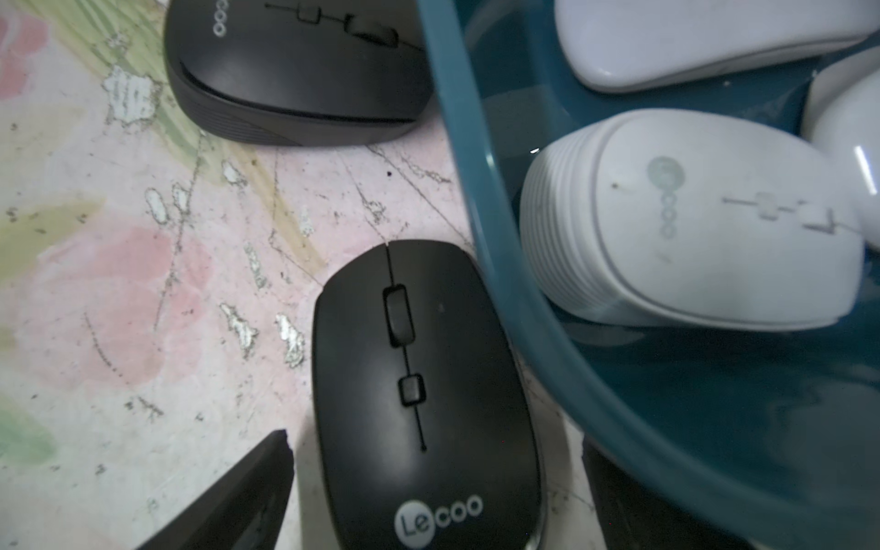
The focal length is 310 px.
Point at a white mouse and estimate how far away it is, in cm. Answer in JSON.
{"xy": [689, 216], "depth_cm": 7.7}
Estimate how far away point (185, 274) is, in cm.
11.4
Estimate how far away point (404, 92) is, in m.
0.097
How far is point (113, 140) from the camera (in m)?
0.124
